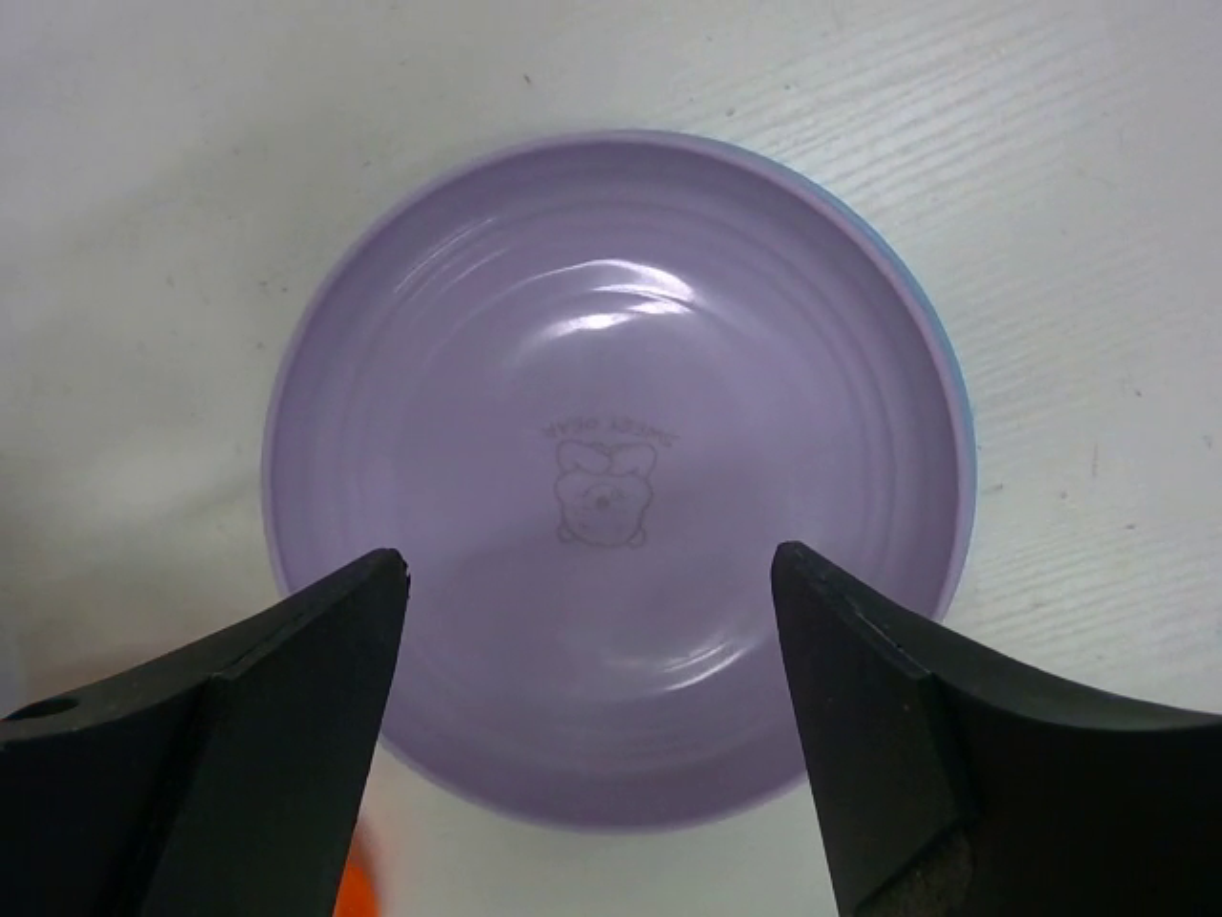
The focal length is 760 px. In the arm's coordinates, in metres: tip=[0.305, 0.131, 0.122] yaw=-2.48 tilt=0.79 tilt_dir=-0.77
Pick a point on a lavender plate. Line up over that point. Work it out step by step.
Lavender plate: at (617, 363)
Going straight down, the gripper lands at: (634, 506)
Offset right in the image ≈ -0.004 m
Offset up in the image ≈ 0.042 m
Image right, in the arm's axes = (cos(yaw), sin(yaw)) = (cos(-2.48), sin(-2.48)) = (-0.789, -0.614)
Image up, in the arm's axes = (-sin(yaw), cos(yaw)) = (0.614, -0.789)
Move = offset right × image right + offset up × image up = -0.004 × (-0.789, -0.614) + 0.042 × (0.614, -0.789) = (0.029, -0.031) m
New position = tip + move = (0.305, 0.131) + (0.029, -0.031) = (0.334, 0.100) m
Distance to move = √(0.029² + (-0.031)²) = 0.042 m
Lined up before moving (within 0.02 m)? 0.042 ≥ 0.02, so no
